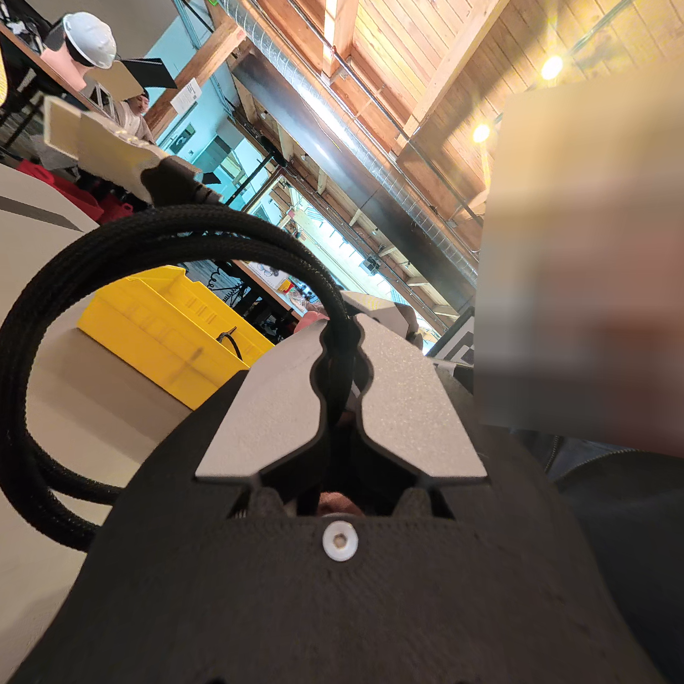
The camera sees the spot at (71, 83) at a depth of 1.64 m.
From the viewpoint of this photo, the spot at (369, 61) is 3.45 m away.
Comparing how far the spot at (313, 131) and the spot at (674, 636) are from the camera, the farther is the spot at (313, 131).
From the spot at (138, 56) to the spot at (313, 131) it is 3.60 m.
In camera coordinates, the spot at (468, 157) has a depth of 3.43 m.
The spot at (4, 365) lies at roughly 0.07 m from the camera.
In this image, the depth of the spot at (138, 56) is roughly 4.80 m.
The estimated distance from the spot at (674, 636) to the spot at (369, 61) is 4.84 m.
